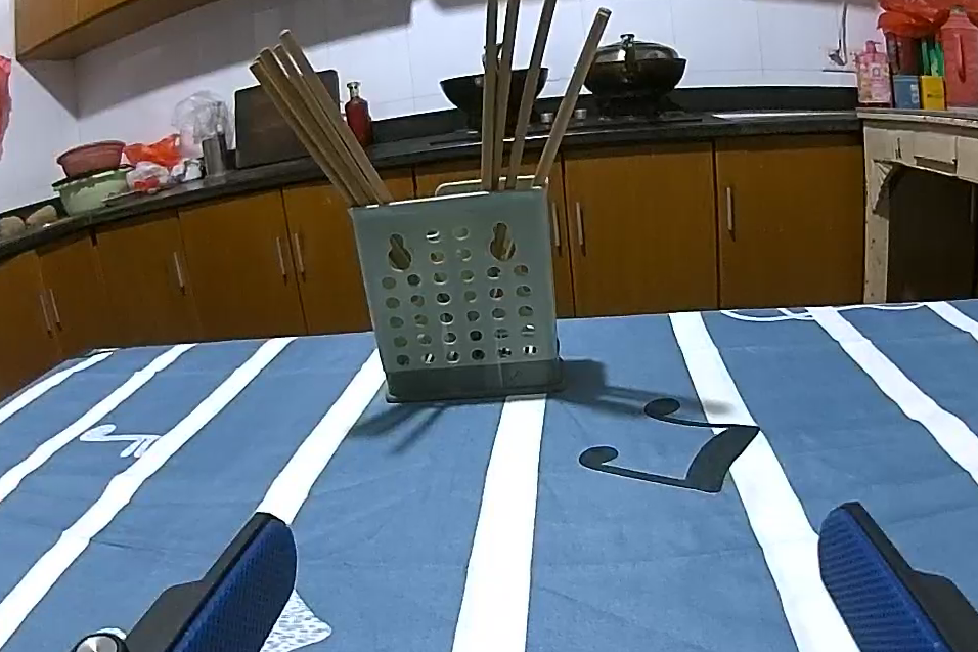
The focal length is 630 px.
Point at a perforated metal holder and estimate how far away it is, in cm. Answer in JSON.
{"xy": [459, 265], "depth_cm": 41.1}
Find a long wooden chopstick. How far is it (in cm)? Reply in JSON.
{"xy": [346, 140], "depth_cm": 38.0}
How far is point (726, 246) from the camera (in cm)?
157.5
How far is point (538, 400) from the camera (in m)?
0.431
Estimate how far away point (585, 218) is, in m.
1.568
